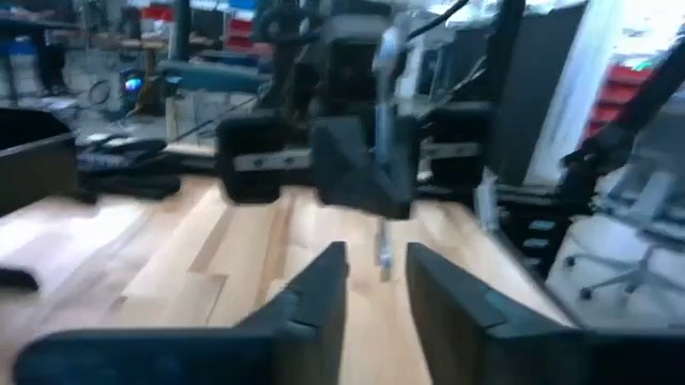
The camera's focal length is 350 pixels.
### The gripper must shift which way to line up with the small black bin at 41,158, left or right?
left

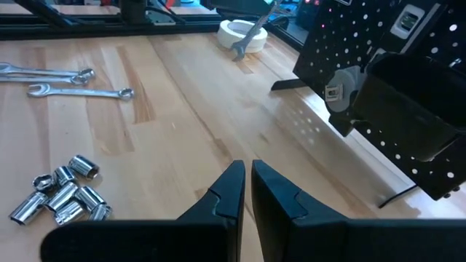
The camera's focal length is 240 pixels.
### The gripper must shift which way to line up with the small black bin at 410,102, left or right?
right

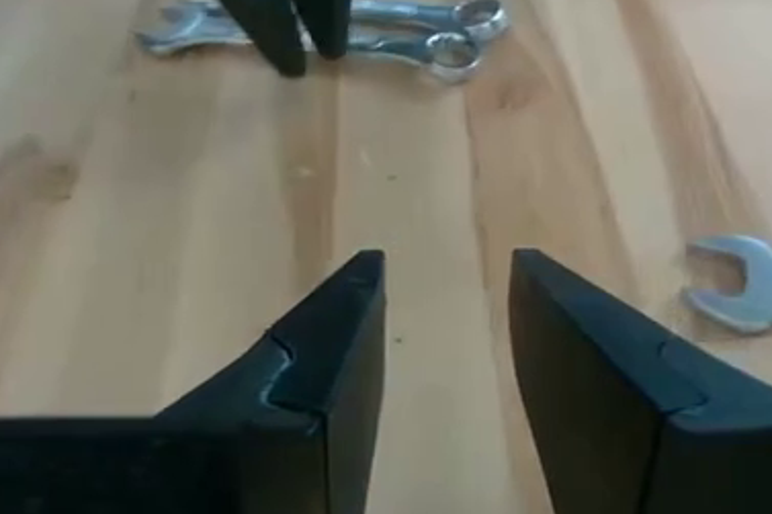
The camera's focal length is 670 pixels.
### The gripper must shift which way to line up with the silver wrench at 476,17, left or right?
right

